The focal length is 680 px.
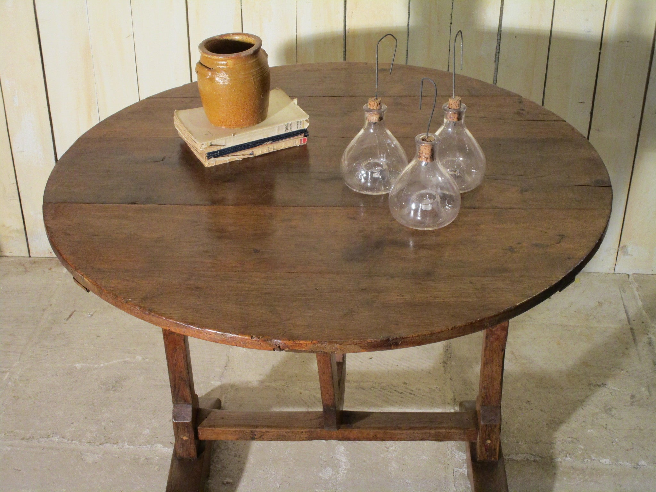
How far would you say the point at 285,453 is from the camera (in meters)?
1.59

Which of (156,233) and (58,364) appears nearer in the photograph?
(156,233)

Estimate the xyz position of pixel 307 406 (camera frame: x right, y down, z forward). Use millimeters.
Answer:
(-52, 399, 1695)

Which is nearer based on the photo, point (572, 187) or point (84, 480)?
point (572, 187)

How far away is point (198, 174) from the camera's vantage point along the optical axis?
1.20 meters

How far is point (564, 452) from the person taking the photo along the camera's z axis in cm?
156

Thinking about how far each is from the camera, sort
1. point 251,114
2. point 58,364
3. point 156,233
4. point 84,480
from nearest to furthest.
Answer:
point 156,233, point 251,114, point 84,480, point 58,364

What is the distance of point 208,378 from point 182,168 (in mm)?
754

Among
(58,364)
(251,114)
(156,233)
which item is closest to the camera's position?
(156,233)

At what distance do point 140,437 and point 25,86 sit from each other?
1.07m

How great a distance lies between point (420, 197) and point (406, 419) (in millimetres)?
610

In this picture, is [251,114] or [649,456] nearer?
[251,114]

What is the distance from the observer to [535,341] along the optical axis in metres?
1.87

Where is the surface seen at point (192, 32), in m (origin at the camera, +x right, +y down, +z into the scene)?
(-0.38, -0.59, 1.88)

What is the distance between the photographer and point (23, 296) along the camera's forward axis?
2.06m

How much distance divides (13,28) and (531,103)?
1418mm

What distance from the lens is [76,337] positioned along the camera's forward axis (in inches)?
75.2

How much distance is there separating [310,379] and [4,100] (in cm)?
121

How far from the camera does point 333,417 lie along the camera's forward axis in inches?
55.0

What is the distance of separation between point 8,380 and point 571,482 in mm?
1402

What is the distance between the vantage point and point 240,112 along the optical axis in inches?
47.9

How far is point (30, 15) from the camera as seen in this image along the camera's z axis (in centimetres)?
188

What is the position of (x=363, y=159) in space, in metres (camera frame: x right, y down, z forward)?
(0.06, -0.14, 1.13)
